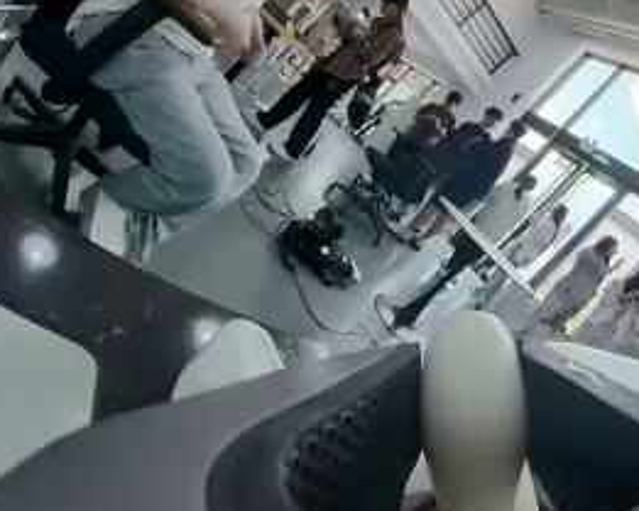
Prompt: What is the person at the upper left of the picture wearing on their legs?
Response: Light-coloured pants

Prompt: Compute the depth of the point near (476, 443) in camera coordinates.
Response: 9 centimeters

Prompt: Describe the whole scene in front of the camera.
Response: The view is tilted and shows a bright indoor room with a grey floor, where several people are standing or sitting and tall windows let in daylight on the right. A dark machine with cables lies on the floor near the middle, with office chairs nearby. Dark gripper parts and a pale rounded fingertip fill the bottom of the view.

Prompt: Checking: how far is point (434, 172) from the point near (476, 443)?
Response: 290 centimeters

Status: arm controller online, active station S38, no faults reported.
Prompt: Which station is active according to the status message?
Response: S38

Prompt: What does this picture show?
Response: It shows a tilted view from a gripper camera of a busy indoor room with people, office chairs and a dark machine with cables on the floor.

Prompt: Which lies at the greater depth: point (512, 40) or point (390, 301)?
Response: point (512, 40)

